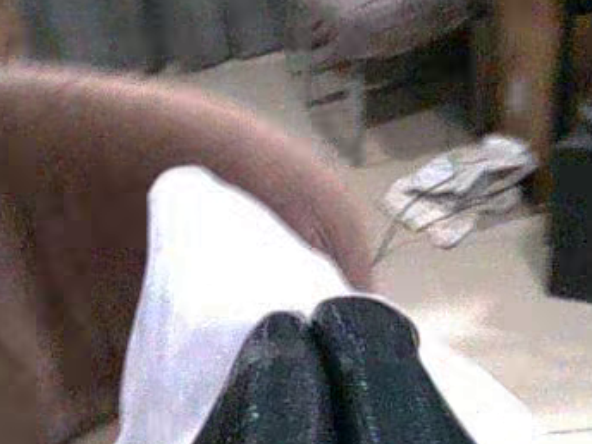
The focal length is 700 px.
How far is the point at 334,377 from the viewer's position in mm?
77

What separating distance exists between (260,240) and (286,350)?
5.1cm

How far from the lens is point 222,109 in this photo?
0.64m

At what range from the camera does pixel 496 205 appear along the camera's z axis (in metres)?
1.53

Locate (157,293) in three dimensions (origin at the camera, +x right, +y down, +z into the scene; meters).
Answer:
(-0.026, 0.013, 0.129)

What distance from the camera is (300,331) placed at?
0.283 ft

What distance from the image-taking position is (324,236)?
0.63 metres

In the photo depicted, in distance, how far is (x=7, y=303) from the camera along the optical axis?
59.2cm

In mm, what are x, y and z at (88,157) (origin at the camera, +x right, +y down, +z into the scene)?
(-180, -55, 601)

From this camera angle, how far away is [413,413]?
2.64 inches

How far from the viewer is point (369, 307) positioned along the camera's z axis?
0.09m

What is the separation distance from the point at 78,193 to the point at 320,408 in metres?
0.57

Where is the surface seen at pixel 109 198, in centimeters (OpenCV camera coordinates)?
(-16.3, -2.0, 60.4)

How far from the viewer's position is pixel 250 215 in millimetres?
136
